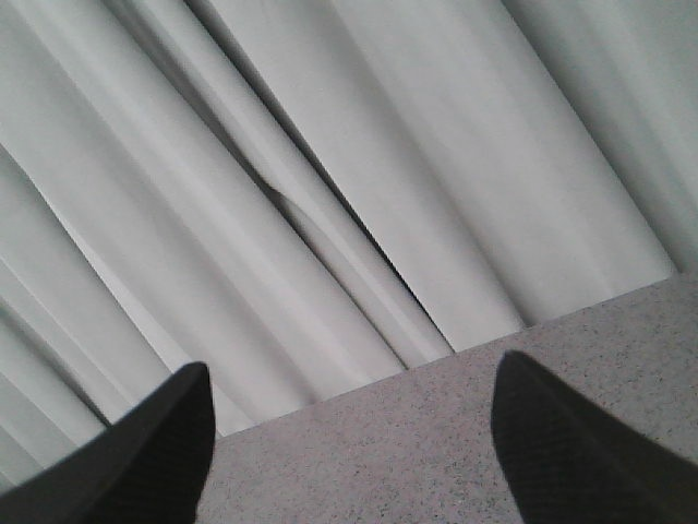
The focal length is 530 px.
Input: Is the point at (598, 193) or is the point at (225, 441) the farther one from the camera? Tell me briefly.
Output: The point at (225, 441) is more distant.
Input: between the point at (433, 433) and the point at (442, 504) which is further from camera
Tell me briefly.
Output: The point at (433, 433) is farther.
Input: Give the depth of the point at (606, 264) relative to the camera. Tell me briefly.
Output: Roughly 0.583 m from the viewpoint.
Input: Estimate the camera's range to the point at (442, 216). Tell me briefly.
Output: The camera is 0.627 m from the point at (442, 216).
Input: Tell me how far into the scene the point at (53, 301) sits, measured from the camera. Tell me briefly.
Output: About 0.864 m.
